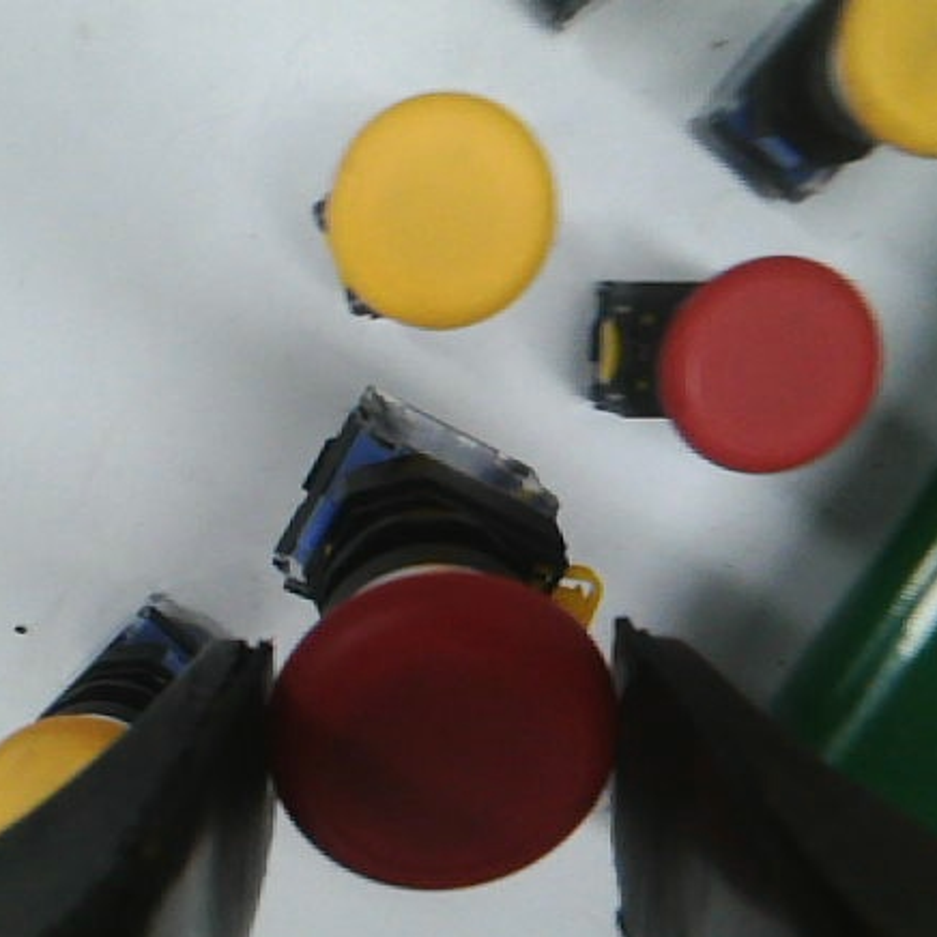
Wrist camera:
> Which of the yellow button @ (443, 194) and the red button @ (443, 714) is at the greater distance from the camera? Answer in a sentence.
When the yellow button @ (443, 194) and the red button @ (443, 714) are compared by camera distance, the farther is the yellow button.
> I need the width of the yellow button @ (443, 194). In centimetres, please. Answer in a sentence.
The yellow button @ (443, 194) is approximately 3.9 centimetres in width.
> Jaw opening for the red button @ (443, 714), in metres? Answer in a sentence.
In reality, the red button @ (443, 714) is 0.038 metres wide.
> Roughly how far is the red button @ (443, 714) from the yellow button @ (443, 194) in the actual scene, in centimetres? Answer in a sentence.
Measured in 3D, the distance from the red button @ (443, 714) to the yellow button @ (443, 194) is 9.2 centimetres.
